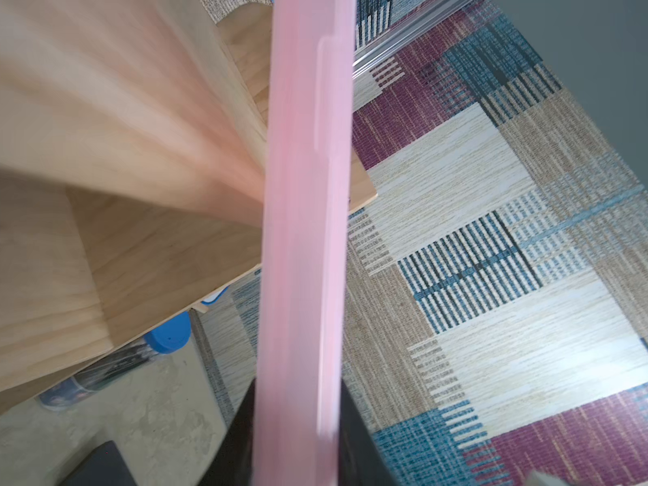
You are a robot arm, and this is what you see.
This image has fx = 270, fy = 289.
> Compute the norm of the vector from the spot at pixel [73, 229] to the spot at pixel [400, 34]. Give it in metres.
~0.71 m
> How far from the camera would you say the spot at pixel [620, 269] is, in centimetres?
Close to 56 cm.
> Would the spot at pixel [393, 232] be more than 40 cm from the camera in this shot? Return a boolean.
true
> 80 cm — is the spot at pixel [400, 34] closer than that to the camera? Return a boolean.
true
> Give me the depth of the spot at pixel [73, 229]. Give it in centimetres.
25 cm, roughly.
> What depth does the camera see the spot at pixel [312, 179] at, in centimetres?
The spot at pixel [312, 179] sits about 6 cm away.
